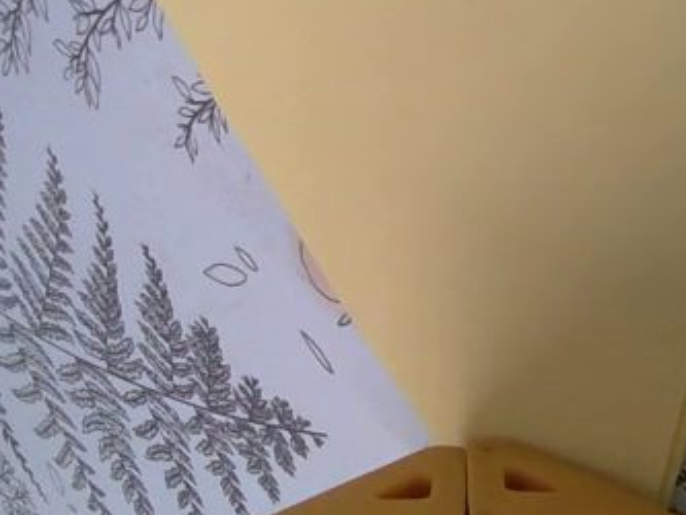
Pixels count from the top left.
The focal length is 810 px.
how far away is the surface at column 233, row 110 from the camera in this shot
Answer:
10.1 cm
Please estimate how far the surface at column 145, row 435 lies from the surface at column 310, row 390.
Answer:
5.2 cm
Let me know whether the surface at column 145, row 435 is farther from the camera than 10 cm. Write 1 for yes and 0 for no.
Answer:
1
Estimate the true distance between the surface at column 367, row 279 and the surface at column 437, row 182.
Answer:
1.8 cm
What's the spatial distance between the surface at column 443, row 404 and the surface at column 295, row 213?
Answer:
2.9 cm
